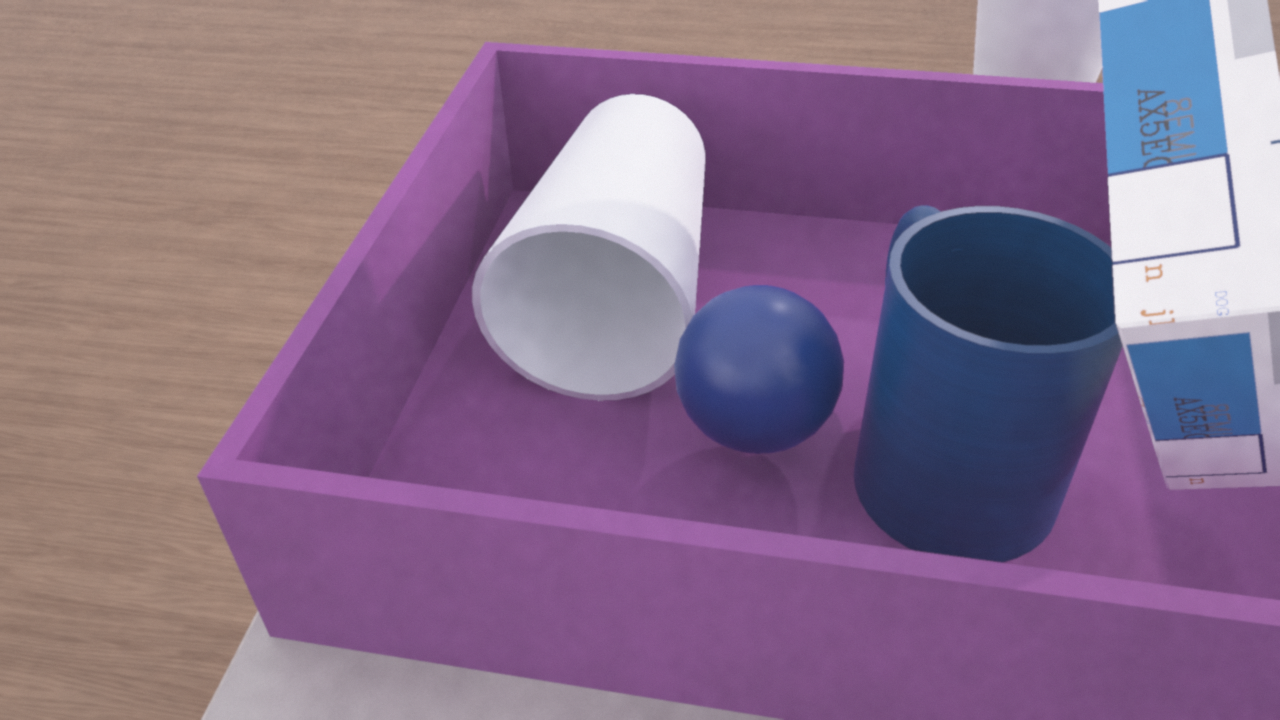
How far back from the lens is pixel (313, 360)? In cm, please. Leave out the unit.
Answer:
32.1
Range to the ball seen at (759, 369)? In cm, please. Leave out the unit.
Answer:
32.6
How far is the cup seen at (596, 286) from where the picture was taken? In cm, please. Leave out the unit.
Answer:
43.5
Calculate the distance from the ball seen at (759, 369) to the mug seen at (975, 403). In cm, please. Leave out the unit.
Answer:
6.6
